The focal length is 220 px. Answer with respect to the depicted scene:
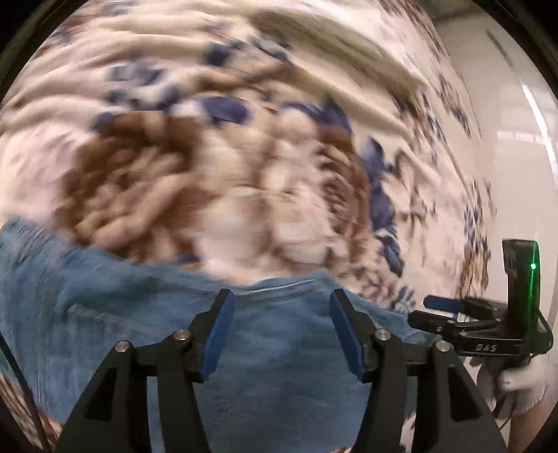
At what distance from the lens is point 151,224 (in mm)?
166

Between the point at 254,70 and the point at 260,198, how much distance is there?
16.0 centimetres

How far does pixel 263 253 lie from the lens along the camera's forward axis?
0.202 metres

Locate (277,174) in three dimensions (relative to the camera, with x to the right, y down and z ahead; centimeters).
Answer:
(-0.3, -6.2, 20.8)

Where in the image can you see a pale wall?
[516, 122]

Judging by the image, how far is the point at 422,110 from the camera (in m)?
0.323

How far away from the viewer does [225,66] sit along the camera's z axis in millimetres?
184

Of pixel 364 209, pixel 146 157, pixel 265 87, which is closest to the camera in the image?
pixel 146 157

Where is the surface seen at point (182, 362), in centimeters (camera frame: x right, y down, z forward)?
(-3.5, 4.6, 6.2)

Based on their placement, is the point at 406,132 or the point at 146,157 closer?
the point at 146,157

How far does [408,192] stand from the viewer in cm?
29.0

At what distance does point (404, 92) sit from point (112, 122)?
0.472 m

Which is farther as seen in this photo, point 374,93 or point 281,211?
point 374,93

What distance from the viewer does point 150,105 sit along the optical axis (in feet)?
0.522

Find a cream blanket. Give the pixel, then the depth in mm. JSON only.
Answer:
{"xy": [243, 156], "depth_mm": 194}

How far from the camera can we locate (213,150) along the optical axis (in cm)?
18.3

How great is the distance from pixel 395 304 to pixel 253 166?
0.273 m

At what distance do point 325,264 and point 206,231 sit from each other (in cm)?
13.0

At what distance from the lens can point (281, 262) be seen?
210 millimetres
